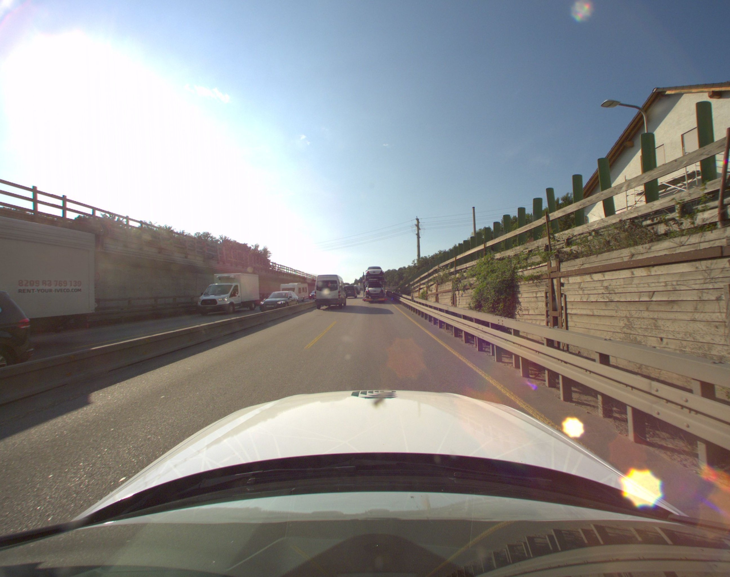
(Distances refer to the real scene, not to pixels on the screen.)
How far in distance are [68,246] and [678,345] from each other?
13.8 meters

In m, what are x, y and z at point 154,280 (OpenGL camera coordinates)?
(-16.10, 0.50, -20.36)

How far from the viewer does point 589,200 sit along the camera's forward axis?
16.2ft

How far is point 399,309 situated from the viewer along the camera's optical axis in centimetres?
1957

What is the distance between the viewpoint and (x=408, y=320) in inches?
522

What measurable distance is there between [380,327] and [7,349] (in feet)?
30.0

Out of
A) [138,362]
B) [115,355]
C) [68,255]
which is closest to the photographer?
[115,355]

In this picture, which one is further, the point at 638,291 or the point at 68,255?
the point at 68,255

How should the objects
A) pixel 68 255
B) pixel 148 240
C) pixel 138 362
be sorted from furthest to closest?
pixel 148 240, pixel 68 255, pixel 138 362

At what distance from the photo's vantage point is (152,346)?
6.36m

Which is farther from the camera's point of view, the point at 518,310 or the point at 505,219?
the point at 505,219

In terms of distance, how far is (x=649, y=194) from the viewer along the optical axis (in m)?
4.24

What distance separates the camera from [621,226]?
412cm

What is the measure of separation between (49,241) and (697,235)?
13539 millimetres

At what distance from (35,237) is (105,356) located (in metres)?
5.19

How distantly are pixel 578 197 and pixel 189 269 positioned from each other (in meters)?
26.8

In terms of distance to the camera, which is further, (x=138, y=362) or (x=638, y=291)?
(x=138, y=362)

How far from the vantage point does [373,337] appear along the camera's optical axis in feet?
28.3

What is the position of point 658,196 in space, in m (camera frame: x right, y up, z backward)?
(4.41, 1.37, -4.18)

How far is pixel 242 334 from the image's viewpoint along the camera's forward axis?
962 centimetres

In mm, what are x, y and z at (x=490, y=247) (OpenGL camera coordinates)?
(4278, 1375, -9697)

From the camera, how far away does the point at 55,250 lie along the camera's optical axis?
25.6 ft

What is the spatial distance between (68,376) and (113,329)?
9.37 meters
